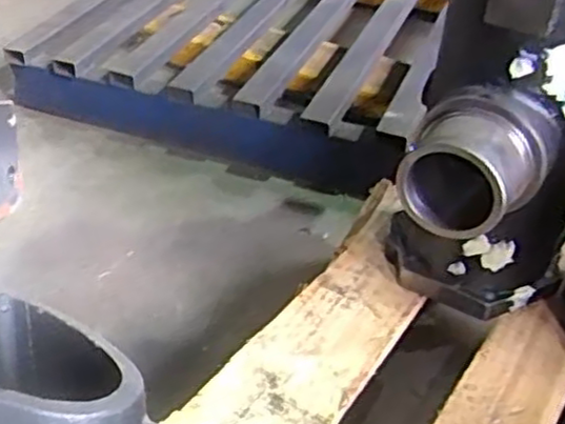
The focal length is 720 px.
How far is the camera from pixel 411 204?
716mm

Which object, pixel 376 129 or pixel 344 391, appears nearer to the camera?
pixel 344 391

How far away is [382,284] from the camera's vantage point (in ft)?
2.899

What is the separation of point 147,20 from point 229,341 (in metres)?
0.913

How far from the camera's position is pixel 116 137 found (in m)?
1.369

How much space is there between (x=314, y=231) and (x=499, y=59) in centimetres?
50.8

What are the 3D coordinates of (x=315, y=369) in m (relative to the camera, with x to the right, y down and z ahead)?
(0.034, 0.169, 0.782)

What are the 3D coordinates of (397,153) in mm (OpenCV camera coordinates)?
(173, -90, 1151)

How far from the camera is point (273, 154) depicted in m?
1.309

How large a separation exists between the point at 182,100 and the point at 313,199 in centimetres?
28.9

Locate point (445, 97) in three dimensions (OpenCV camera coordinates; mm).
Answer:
(162, -116, 768)

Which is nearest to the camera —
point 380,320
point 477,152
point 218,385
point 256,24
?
point 477,152

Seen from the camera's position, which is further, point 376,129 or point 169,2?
point 169,2

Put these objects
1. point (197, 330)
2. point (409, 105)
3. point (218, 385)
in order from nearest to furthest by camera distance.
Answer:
point (218, 385), point (197, 330), point (409, 105)

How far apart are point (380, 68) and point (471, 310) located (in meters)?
0.748

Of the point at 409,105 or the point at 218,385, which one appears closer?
the point at 218,385

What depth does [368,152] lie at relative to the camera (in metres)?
1.193

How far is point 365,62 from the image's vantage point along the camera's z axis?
140.2 centimetres

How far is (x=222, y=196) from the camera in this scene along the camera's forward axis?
124.8 cm

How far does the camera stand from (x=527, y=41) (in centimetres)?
69.1

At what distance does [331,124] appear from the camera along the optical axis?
49.20 inches

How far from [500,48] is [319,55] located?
86.4 cm

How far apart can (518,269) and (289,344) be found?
0.255 m
